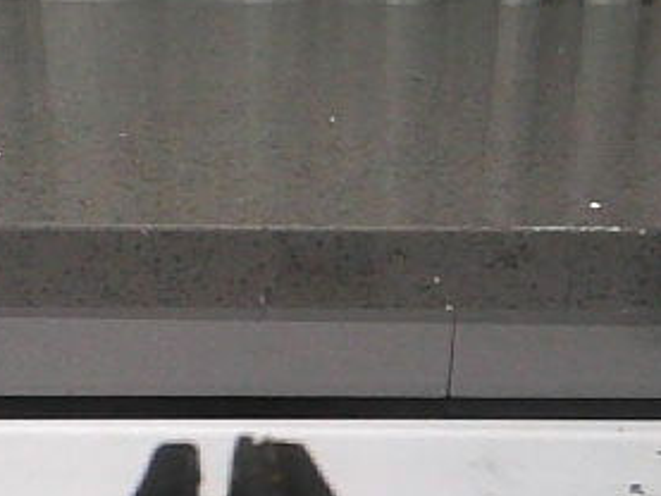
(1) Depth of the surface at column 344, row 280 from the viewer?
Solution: approx. 51.9cm
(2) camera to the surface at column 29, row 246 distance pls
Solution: approx. 50.4cm
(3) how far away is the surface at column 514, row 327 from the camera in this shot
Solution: approx. 54.7cm
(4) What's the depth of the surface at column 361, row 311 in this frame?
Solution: approx. 54.0cm
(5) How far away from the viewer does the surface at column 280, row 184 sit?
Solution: approx. 56.7cm
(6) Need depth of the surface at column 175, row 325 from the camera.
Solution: approx. 53.2cm
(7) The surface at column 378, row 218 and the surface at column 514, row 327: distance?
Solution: approx. 8.3cm
